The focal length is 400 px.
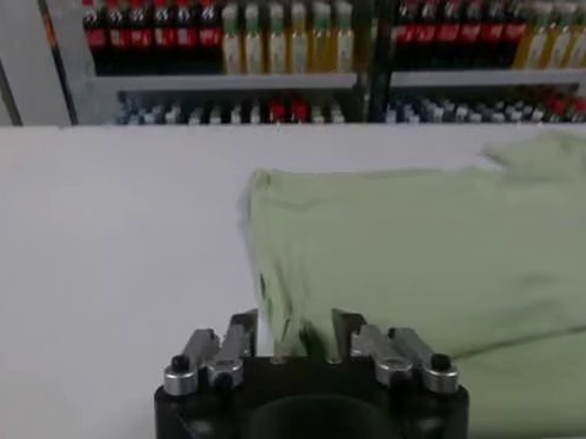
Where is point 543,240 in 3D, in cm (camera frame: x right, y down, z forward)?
(24.1, 2.0, 38.9)

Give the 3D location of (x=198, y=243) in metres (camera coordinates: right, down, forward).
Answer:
(-0.092, 0.024, 0.378)

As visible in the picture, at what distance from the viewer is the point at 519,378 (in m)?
0.267

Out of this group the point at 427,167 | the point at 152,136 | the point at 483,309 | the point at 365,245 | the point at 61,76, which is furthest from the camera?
the point at 61,76

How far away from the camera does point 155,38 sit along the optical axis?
1211 millimetres

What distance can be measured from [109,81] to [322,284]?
120.9cm

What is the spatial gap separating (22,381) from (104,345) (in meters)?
0.054

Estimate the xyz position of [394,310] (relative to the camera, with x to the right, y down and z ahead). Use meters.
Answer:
(0.079, 0.072, 0.313)

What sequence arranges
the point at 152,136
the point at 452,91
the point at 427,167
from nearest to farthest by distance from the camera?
the point at 427,167
the point at 152,136
the point at 452,91

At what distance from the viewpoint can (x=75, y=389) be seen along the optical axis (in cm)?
24.5

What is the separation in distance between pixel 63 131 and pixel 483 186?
60.6 cm

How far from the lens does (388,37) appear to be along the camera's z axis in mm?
1162

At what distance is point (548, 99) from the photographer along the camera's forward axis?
4.756 feet

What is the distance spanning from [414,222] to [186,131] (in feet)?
1.261

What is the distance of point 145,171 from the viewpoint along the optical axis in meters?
0.498

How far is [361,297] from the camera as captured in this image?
0.322 metres

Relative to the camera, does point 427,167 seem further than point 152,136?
No

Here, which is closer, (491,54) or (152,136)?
(152,136)

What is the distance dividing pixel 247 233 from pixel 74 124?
43.98 inches

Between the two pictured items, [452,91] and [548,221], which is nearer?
[548,221]

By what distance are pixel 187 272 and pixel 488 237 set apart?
28.8 cm

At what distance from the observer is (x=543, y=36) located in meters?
1.280

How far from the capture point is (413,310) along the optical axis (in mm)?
313
